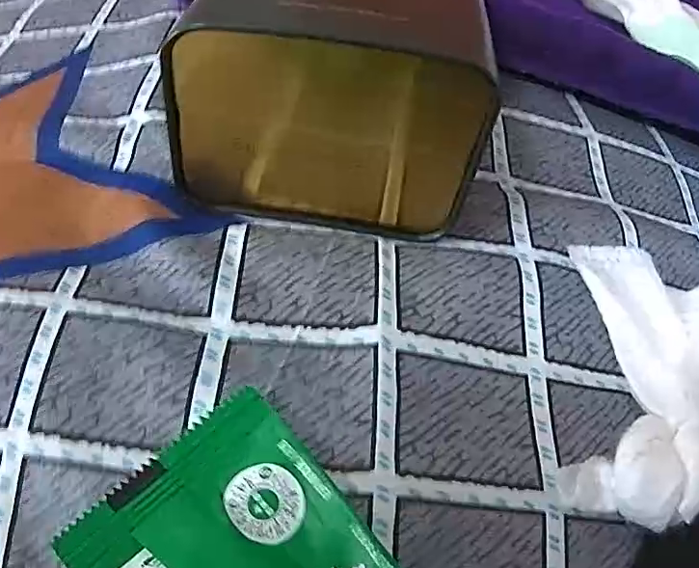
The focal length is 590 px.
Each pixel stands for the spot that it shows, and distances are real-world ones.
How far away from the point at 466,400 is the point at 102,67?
183 millimetres

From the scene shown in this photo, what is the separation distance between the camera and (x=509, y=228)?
0.598 ft

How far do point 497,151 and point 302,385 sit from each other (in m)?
0.121

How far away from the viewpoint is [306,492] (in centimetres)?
10.0

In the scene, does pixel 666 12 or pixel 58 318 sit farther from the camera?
pixel 666 12

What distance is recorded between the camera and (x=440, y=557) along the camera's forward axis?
11.6 cm

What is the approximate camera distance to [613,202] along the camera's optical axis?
0.205 metres

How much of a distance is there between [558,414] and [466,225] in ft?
0.209

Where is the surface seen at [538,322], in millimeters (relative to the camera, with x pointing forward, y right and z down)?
(162, 53, 9)

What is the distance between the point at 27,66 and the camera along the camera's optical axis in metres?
0.212

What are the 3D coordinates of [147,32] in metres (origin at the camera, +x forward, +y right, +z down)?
(0.226, -0.081, -0.111)

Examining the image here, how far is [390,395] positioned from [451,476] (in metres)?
0.024

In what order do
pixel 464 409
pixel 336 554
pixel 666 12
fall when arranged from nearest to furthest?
pixel 336 554, pixel 464 409, pixel 666 12

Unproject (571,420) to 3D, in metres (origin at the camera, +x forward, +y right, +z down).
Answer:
(0.144, 0.058, 0.033)

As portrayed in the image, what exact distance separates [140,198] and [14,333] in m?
0.055

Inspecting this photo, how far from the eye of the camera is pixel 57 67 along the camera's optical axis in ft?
0.689

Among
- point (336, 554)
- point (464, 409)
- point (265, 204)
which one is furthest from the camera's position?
point (265, 204)

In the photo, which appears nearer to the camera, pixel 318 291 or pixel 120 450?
pixel 120 450

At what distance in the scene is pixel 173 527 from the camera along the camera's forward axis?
0.294 feet

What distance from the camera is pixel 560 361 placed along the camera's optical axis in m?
0.156

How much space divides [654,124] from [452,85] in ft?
0.559

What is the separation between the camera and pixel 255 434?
103 mm

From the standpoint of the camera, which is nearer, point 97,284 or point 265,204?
point 97,284
